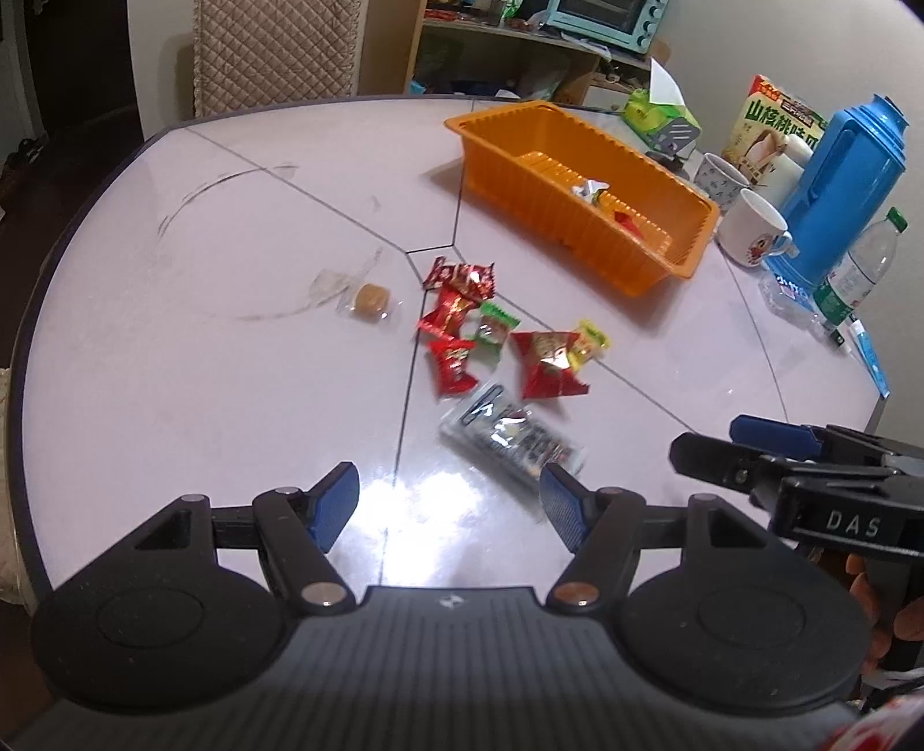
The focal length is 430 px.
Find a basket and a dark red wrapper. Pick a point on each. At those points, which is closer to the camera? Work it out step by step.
Basket: at (514, 170), depth ≈ 37.2 cm
Dark red wrapper: at (543, 350), depth ≈ 28.2 cm
Depths: 28.2 < 37.2
Closer: dark red wrapper
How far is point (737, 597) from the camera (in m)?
0.05
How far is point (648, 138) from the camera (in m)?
0.66
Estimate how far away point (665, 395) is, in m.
0.33
